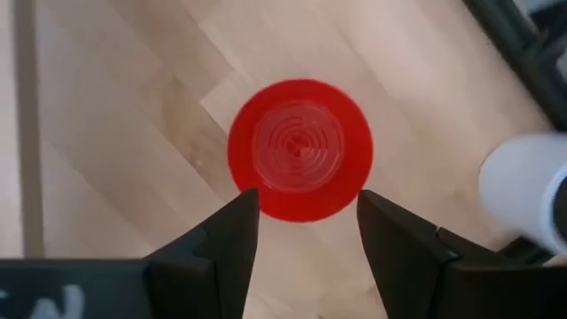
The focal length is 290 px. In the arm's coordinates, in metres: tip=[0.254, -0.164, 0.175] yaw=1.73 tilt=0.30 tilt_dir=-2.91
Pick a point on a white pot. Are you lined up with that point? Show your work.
White pot: at (524, 187)
Going straight down, the gripper lands at: (299, 167)
Gap right in the picture ~ 0.195 m
Gap up in the picture ~ -0.014 m
Picture right, in the arm's axes = (cos(yaw), sin(yaw)) = (cos(1.73), sin(1.73)) = (-0.159, 0.987)
Picture up, in the arm's axes = (-sin(yaw), cos(yaw)) = (-0.987, -0.159)
Move = gap right * picture right + gap up * picture up = 0.195 * (-0.159, 0.987) + (-0.014) * (-0.987, -0.159) = (-0.017, 0.195) m
Goal = tip + move = (0.254, -0.164) + (-0.017, 0.195) = (0.237, 0.031) m
Length of the move = sqrt((-0.017)**2 + 0.195**2) = 0.196 m
Lined up (within 0.02 m)? 0.196 >= 0.02, so no
